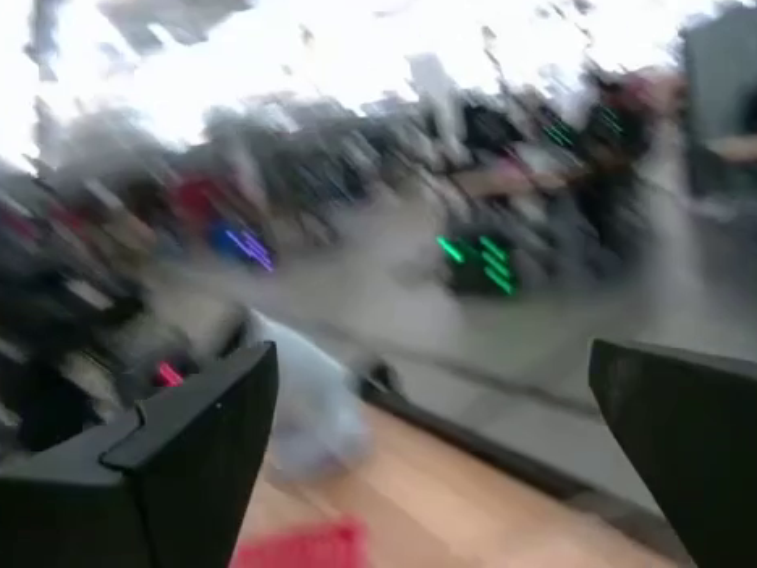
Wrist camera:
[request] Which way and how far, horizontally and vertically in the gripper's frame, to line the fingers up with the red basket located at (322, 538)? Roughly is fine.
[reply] It's 7 cm to the left and 29 cm down in the gripper's frame.
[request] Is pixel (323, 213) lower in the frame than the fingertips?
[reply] No.
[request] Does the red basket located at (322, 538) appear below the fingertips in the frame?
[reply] Yes.
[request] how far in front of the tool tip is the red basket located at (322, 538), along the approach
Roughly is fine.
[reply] 23 cm along the approach axis.
